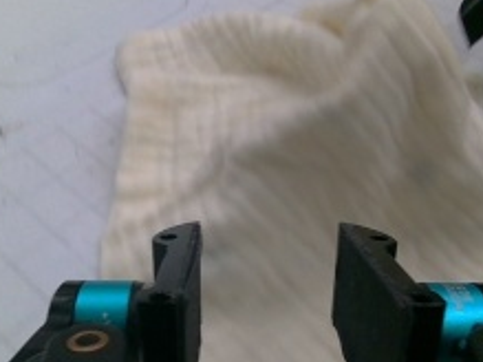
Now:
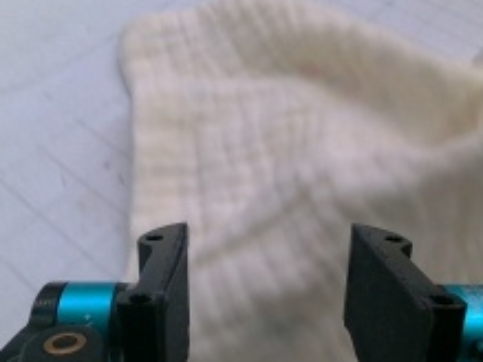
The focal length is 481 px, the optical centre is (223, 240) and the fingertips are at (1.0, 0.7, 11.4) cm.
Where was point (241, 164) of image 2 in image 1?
[208, 142]
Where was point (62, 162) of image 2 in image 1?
[76, 138]
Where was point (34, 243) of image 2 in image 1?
[51, 197]
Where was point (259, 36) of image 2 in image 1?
[231, 47]
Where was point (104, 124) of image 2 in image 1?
[111, 111]
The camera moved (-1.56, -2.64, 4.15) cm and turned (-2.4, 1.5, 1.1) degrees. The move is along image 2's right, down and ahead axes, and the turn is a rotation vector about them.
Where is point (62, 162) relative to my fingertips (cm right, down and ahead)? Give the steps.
Match in image 1: (76, 138)
Lens distortion: small
With the camera's turn undone = (76, 138) rotated by (2.4, -1.5, -1.1) degrees = (58, 119)
Shift in y = 119 − 162 = -43 px
Pixels from centre = 119 − 240 = -121 px
Depth = (focal length × move down − pixels from centre × move ahead) / shift = (481 × (-2.64) − (-121) × 4.15) / (-43) = (-1269.84 − (-502.15)) / (-43) = -767.69 / (-43) = 17.9 cm
Right of the camera = (x − centre x) × depth / focal length = (62 − 223) × 17.9 / 481 = -6.0 cm
Down from the camera = (y − centre y) × depth / focal length = (162 − 240) × 17.9 / 481 = -2.9 cm
Offset = (right, down, depth) − fingertips = (-6.0, -2.9, 17.9) − (1.0, 0.7, 11.4) = (-7.0, -3.6, 6.5) cm
Would closing now pinch that exact spot? no
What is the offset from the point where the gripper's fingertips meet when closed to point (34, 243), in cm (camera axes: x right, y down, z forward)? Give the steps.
Match in image 1: (51, 197)
Lens distortion: small
With the camera's turn undone = (51, 197) rotated by (2.4, -1.5, -1.1) degrees = (35, 180)
Shift in y = 180 − 243 = -63 px
Pixels from centre = 180 − 240 = -60 px
Depth = (focal length × move down − pixels from centre × move ahead) / shift = (481 × (-2.64) − (-60) × 4.15) / (-63) = (-1269.84 − (-249)) / (-63) = -1020.84 / (-63) = 16.2 cm
Right of the camera = (x − centre x) × depth / focal length = (34 − 223) × 16.2 / 481 = -6.4 cm
Down from the camera = (y − centre y) × depth / focal length = (243 − 240) × 16.2 / 481 = 0.1 cm
Offset = (right, down, depth) − fingertips = (-6.4, 0.1, 16.2) − (1.0, 0.7, 11.4) = (-7.4, -0.6, 4.8) cm
Would closing now pinch that exact spot? no
